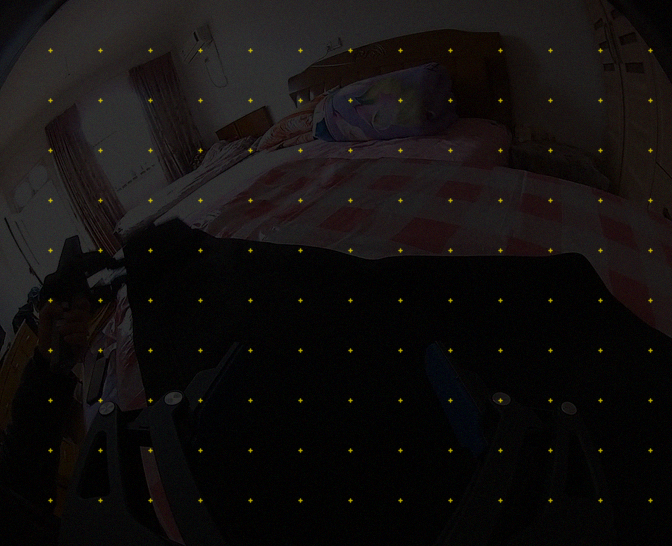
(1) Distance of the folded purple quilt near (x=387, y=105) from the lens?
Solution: Around 96.2 centimetres.
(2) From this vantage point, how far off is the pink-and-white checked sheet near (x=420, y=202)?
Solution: Around 32.1 centimetres.
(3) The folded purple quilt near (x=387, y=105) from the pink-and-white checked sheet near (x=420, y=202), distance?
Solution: Around 93.7 centimetres.
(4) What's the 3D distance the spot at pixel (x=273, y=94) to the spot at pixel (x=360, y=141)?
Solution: Around 181.1 centimetres.
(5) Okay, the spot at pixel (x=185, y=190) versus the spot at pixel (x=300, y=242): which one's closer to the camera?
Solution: The spot at pixel (x=300, y=242).
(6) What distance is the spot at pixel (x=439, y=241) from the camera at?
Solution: Around 25.2 centimetres.
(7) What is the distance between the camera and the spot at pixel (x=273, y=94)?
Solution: Around 218.9 centimetres.
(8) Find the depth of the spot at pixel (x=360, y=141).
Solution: Around 117.2 centimetres.
